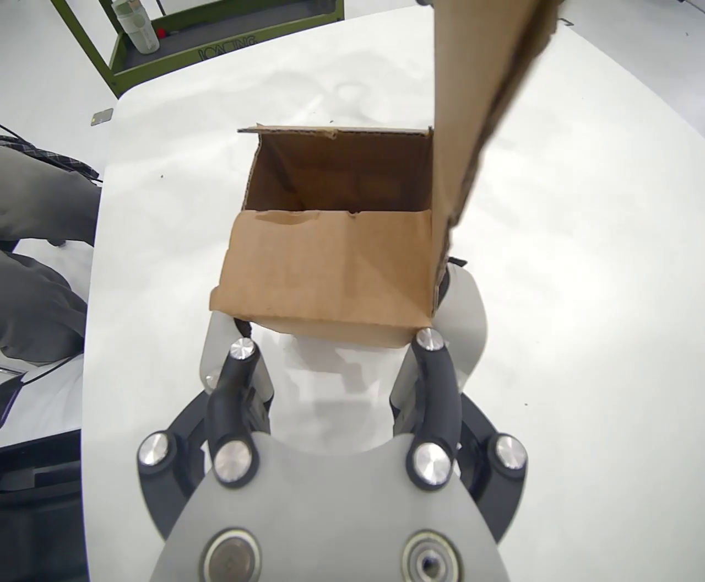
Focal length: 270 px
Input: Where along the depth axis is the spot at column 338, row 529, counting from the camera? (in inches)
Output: about 2.0 in
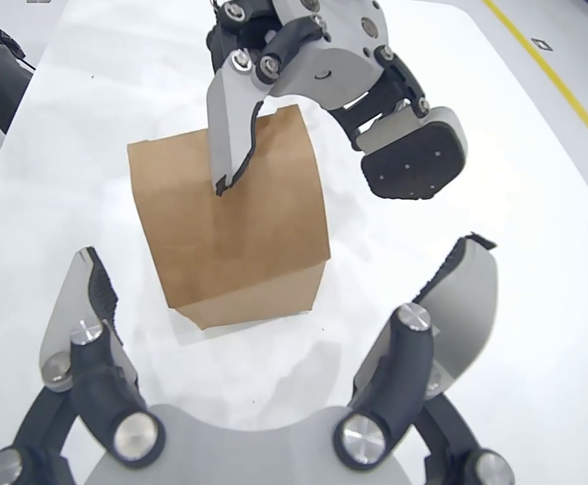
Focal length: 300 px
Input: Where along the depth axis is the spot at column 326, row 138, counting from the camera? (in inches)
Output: about 12.1 in
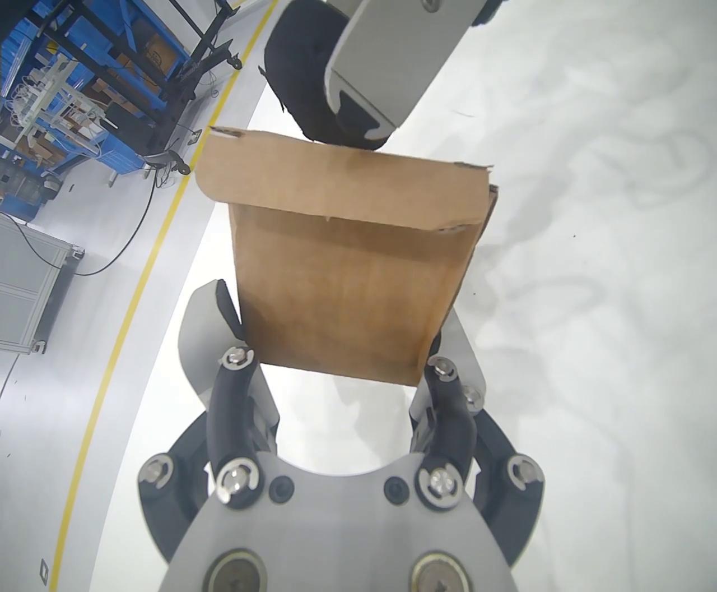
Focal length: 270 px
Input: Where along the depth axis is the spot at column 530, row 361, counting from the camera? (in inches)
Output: about 6.3 in
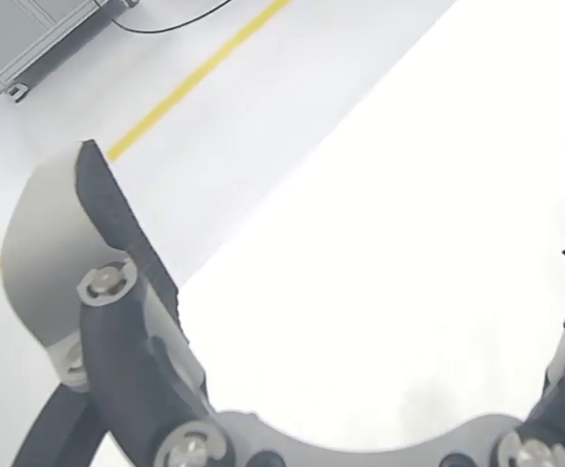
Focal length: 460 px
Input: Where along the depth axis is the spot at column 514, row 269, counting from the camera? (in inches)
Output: about 11.3 in
